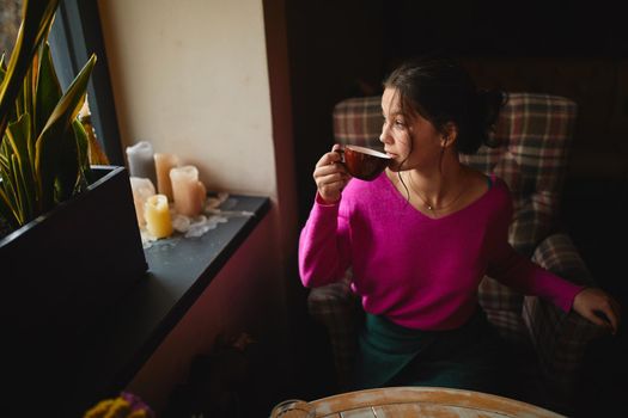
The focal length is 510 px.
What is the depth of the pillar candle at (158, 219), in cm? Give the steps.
Opposite edges: (155, 194), (161, 238)
Actual size ≈ 11.7 cm
Size in the image = √((161 − 155)² + (238 − 194)²) = 44 px
Distance = focal length × actual size / size in the image = 510 × 11.7 / 44 = 135.6 cm
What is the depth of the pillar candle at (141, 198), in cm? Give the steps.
Opposite edges: (135, 176), (144, 228)
Actual size ≈ 14.2 cm
Size in the image = √((144 − 135)² + (228 − 176)²) = 53 px
Distance = focal length × actual size / size in the image = 510 × 14.2 / 53 = 136.6 cm
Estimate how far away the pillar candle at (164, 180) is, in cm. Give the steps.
Opposite edges: (170, 154), (170, 201)
Actual size ≈ 13.9 cm
Size in the image = 201 − 154 = 47 px
Distance = focal length × actual size / size in the image = 510 × 13.9 / 47 = 150.8 cm
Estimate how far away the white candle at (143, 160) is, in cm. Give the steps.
Opposite edges: (127, 147), (155, 185)
Actual size ≈ 13.2 cm
Size in the image = √((155 − 127)² + (185 − 147)²) = 47 px
Distance = focal length × actual size / size in the image = 510 × 13.2 / 47 = 143.2 cm
